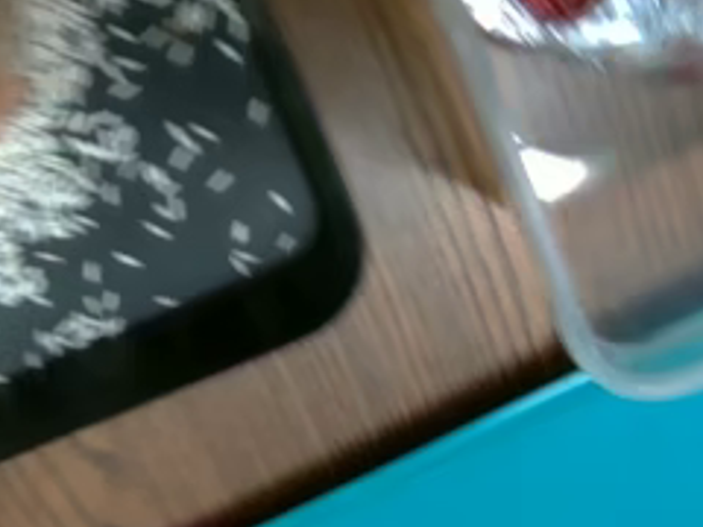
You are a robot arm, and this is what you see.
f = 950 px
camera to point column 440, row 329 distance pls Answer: Approximately 30.8 cm
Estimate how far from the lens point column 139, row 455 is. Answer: Approximately 31.0 cm
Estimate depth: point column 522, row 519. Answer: Approximately 32.9 cm
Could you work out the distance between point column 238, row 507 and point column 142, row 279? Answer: Approximately 9.0 cm
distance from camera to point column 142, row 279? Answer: Approximately 28.8 cm
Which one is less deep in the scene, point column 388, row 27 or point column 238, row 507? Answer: Point column 388, row 27
